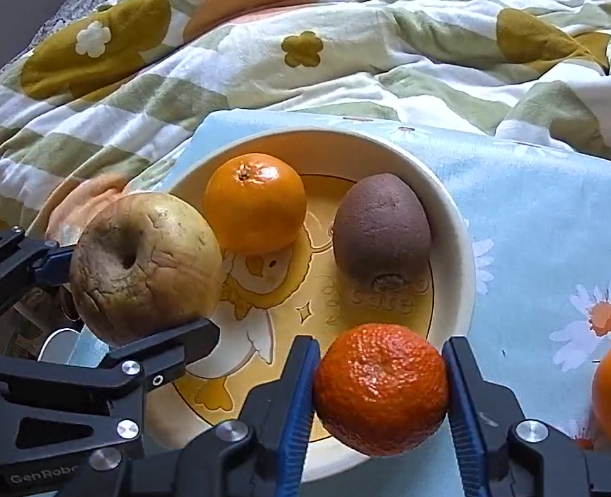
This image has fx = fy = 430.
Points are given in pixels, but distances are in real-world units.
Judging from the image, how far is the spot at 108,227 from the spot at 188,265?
0.042 m
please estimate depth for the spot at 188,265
0.171 m
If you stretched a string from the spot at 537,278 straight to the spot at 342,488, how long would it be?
0.151 m
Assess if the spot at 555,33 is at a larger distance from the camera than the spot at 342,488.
Yes
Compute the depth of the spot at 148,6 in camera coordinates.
0.677 m
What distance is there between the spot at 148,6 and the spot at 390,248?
0.744 m
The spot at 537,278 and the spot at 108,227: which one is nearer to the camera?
The spot at 108,227
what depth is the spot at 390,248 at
0.197 m
